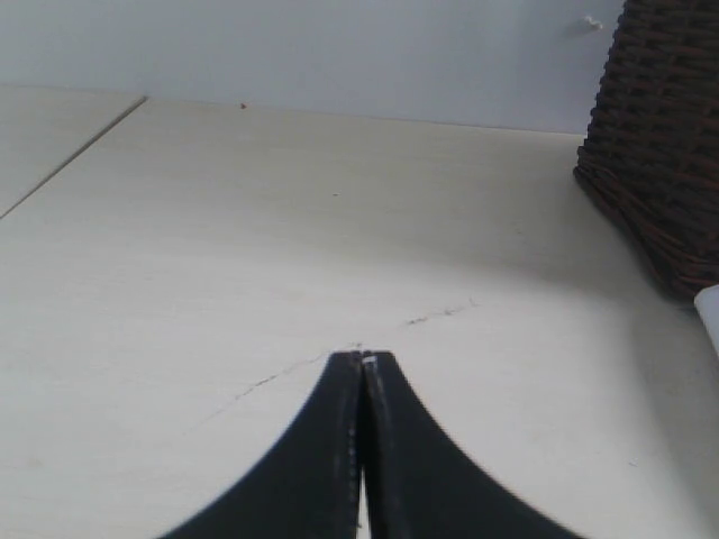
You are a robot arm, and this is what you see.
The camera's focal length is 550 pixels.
Q: What distance is the faint dark scratch at (438, 314) from the camera at?
[1] 38.6 centimetres
[2] 74.6 centimetres
A: 1
Q: If I'm looking through this camera, how far away is the shirt at (709, 314)?
[1] 36.1 centimetres
[2] 15.9 centimetres
[3] 23.9 centimetres
A: 1
Q: Measure the basket at (663, 135) to the shirt at (709, 314), straight line.
[1] 56.0 centimetres
[2] 27.8 centimetres
[3] 13.8 centimetres
A: 3
Q: hey which is further back, the spot at pixel (230, 32) or the basket at (663, 135)
[1] the spot at pixel (230, 32)
[2] the basket at (663, 135)
A: 1
Q: depth of the spot at pixel (46, 249)
[1] 30.6 centimetres
[2] 43.4 centimetres
[3] 61.5 centimetres
[4] 87.1 centimetres
A: 2
Q: At what distance from the camera does the spot at pixel (138, 491) appear?
[1] 15.5 centimetres
[2] 27.5 centimetres
A: 2
